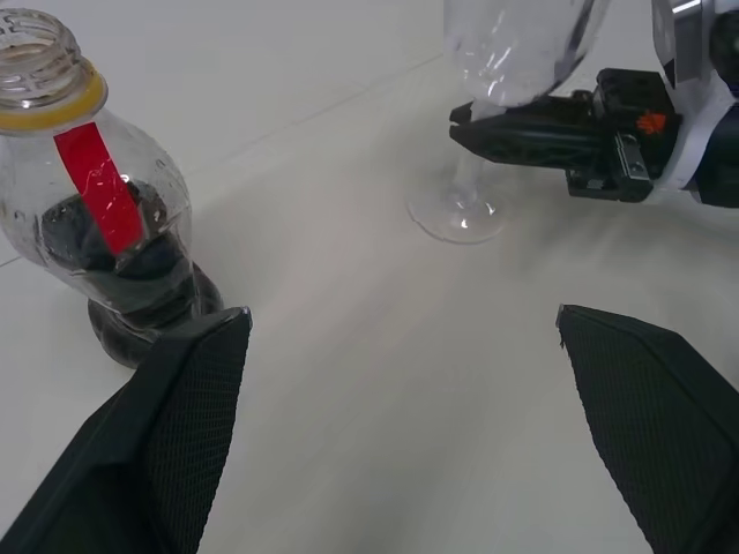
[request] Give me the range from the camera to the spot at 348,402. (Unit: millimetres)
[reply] Close to 221 mm.
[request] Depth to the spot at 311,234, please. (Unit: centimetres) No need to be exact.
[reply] The spot at 311,234 sits about 28 cm away.
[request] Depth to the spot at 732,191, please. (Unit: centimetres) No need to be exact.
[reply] 21 cm from the camera.
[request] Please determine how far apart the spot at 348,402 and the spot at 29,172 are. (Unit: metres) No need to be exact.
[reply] Around 0.16 m, point to point.
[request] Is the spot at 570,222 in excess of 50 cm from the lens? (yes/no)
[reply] No
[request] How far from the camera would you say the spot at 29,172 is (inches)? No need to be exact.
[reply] Roughly 5 in from the viewpoint.
